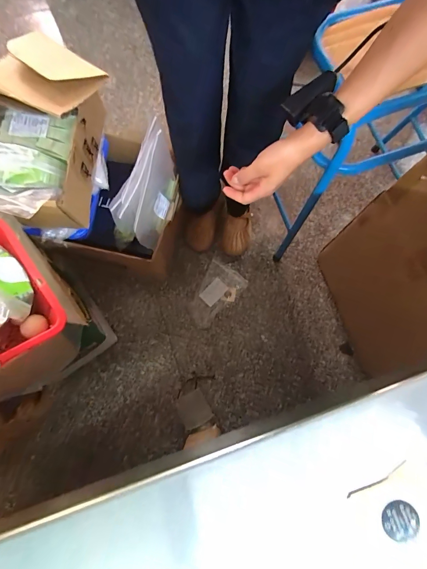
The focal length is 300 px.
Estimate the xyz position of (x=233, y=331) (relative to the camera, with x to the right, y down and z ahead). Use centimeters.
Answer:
(6.2, 14.4, 89.6)

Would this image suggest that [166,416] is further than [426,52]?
Yes

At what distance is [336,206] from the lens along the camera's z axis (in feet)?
3.333

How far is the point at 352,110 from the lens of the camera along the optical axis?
353 millimetres

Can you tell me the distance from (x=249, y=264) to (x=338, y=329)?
1.104 feet

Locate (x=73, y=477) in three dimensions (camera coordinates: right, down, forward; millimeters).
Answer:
(-375, 519, 786)

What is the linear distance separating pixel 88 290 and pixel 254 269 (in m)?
0.509

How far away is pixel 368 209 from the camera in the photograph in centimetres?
66.4

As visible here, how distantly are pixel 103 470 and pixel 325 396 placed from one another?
0.650 m

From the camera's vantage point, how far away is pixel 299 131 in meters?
0.380

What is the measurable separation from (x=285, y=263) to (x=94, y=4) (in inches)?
49.75

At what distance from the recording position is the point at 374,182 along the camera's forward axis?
102.1cm

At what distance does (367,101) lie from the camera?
1.128ft

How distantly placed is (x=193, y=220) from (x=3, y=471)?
86.1cm

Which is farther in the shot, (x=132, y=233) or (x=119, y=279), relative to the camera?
(x=119, y=279)

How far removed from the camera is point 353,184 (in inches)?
40.45

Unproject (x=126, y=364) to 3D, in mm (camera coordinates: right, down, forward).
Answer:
(-255, 235, 867)

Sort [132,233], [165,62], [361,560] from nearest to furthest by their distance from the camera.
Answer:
[361,560] < [165,62] < [132,233]

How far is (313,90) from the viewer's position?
390mm

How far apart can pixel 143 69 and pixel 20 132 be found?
2.347 feet

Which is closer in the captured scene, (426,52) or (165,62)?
(426,52)

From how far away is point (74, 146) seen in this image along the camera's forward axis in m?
0.607

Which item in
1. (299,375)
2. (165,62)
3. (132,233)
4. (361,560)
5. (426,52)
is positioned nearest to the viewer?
(426,52)
